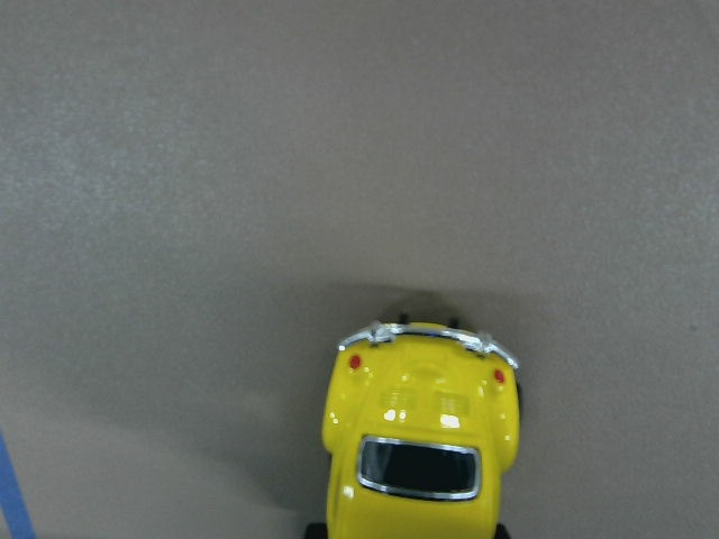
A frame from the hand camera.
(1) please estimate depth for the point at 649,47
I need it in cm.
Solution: 10.2 cm.
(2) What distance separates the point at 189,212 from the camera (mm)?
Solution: 130 mm.
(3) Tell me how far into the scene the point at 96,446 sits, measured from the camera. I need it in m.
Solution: 0.171 m.
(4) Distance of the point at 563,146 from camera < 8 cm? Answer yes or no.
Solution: No.
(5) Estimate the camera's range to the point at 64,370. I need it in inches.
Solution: 6.2 in.
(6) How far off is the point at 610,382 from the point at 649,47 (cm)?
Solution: 8.0 cm.
